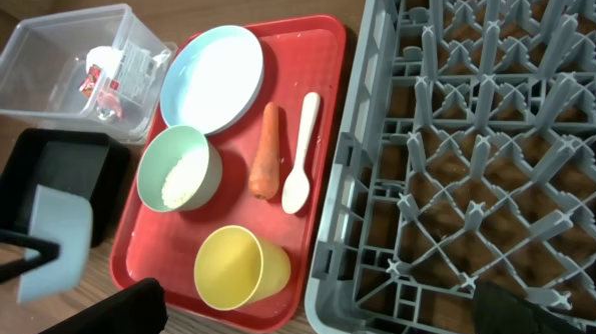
1. As pictured, is the pale green bowl at column 181, row 138 to the right or the left of the gripper fingers?
left
2. Which way along the left-right axis of the frame is the orange carrot from the hand?
left
3. Does forward motion of 10 cm put the gripper's fingertips on the near side of the point level with the orange carrot?
yes
